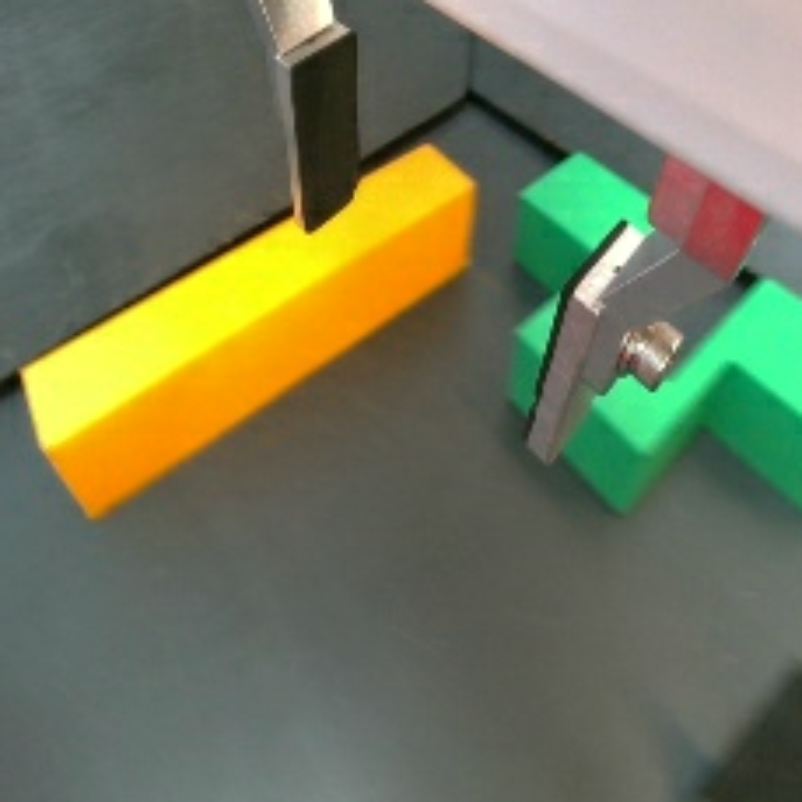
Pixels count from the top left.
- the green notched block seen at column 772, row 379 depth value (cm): 20.2
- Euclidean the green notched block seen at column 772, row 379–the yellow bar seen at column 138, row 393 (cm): 23.6
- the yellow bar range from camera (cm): 20.3
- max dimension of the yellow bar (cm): 19.6
